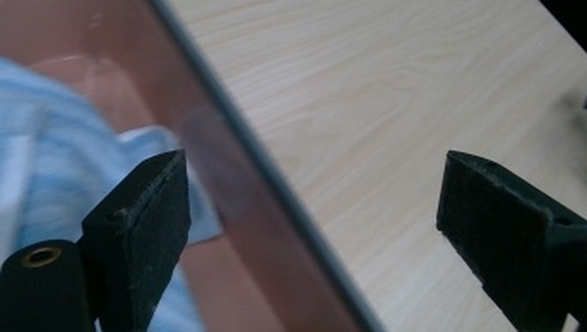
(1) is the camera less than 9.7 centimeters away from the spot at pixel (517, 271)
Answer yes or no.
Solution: yes
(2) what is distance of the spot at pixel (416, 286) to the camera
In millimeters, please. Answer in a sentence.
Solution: The z-distance from the camera to the spot at pixel (416, 286) is 270 millimeters.
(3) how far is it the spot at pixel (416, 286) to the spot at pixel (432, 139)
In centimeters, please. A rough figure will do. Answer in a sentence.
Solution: The distance of the spot at pixel (416, 286) from the spot at pixel (432, 139) is about 13 centimeters.
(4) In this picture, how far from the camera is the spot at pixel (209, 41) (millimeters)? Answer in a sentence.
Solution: From the viewpoint of this photo, the spot at pixel (209, 41) is 281 millimeters away.
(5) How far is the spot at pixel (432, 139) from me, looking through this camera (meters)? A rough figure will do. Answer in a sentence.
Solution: The spot at pixel (432, 139) appears at a camera distance of 0.33 meters.
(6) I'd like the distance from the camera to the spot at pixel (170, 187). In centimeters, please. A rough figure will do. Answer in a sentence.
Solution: The distance between the lens and the spot at pixel (170, 187) is 9 centimeters.
